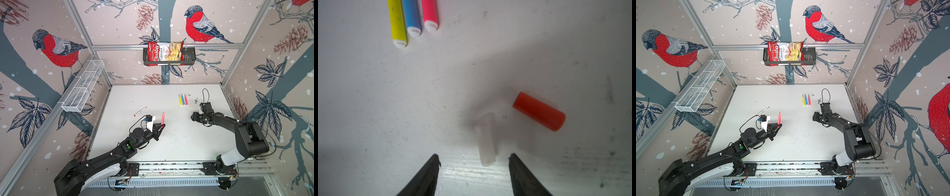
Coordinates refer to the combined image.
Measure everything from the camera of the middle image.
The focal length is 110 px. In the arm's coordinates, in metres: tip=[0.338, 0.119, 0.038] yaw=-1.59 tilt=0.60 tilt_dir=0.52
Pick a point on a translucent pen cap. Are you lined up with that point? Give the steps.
Translucent pen cap: pixel (486, 141)
Where the gripper would land if lowered straight down: (481, 147)
Gap right in the picture ≈ 0.005 m
Gap up in the picture ≈ 0.006 m
Picture right, in the arm's axes = (cos(yaw), sin(yaw)) = (cos(-1.59), sin(-1.59)) = (-0.019, -1.000)
Picture up, in the arm's axes = (-sin(yaw), cos(yaw)) = (1.000, -0.019)
Move = gap right · picture right + gap up · picture up = 0.005 · (-0.019, -1.000) + 0.006 · (1.000, -0.019) = (0.006, -0.005) m
New position = tip + move = (0.338, 0.119) + (0.006, -0.005) = (0.344, 0.114) m
Length of the move = √(0.006² + (-0.005)²) = 0.008 m
Lined up (within 0.02 m)? 0.008 < 0.02, so yes
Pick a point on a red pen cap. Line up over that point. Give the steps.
Red pen cap: pixel (538, 111)
Where the gripper would land if lowered straight down: (481, 147)
Gap right in the picture ≈ 0.052 m
Gap up in the picture ≈ 0.038 m
Picture right, in the arm's axes = (cos(yaw), sin(yaw)) = (cos(-1.59), sin(-1.59)) = (-0.019, -1.000)
Picture up, in the arm's axes = (-sin(yaw), cos(yaw)) = (1.000, -0.019)
Move = gap right · picture right + gap up · picture up = 0.052 · (-0.019, -1.000) + 0.038 · (1.000, -0.019) = (0.037, -0.053) m
New position = tip + move = (0.338, 0.119) + (0.037, -0.053) = (0.375, 0.066) m
Length of the move = √(0.037² + (-0.053)²) = 0.065 m
Already lined up (within 0.02 m)? 0.065 ≥ 0.02, so no
